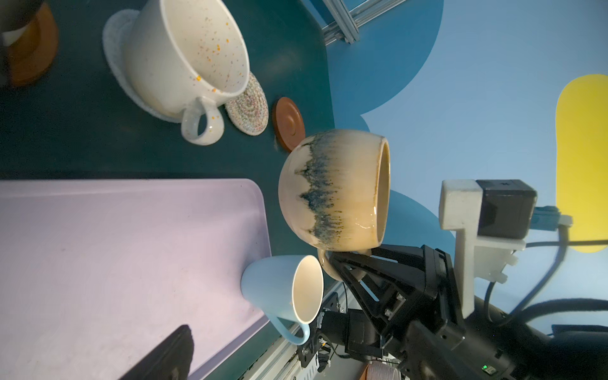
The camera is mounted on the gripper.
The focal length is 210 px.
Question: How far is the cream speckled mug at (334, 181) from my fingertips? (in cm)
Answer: 8.9 cm

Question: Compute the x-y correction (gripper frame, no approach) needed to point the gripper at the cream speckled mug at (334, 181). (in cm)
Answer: right: 2.6 cm, up: 3.8 cm

